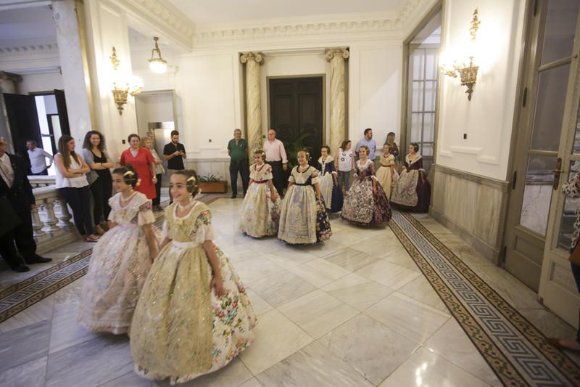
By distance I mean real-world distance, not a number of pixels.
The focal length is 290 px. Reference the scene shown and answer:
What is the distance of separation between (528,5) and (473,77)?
1.00 metres

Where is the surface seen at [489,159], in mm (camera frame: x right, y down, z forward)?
(2473, -422, 3633)

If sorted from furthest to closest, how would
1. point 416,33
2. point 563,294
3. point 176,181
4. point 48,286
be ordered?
point 416,33 > point 48,286 > point 563,294 > point 176,181

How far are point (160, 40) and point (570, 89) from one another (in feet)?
24.7

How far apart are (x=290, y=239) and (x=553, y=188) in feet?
9.26

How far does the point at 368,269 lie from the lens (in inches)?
135

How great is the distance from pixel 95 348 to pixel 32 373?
0.36 metres

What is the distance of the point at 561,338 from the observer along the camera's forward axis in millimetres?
2186

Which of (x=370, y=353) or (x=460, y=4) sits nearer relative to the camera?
(x=370, y=353)

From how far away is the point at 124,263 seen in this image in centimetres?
226

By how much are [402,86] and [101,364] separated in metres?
7.91

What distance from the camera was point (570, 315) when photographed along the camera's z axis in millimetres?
2322

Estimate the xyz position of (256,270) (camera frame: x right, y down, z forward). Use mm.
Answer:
(-397, 904, 3451)

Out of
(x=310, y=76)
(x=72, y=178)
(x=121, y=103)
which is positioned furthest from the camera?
(x=310, y=76)

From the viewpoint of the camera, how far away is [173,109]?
8.34 meters

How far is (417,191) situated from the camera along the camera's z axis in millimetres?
5816

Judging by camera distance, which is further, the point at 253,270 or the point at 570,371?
the point at 253,270

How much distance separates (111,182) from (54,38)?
576cm

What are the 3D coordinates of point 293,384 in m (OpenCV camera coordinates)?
(0.02, 1.20, 1.84)

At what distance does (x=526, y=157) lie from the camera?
3033 millimetres

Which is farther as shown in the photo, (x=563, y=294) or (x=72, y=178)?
(x=72, y=178)

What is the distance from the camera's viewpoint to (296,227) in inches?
160

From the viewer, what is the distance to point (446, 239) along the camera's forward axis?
14.2 ft
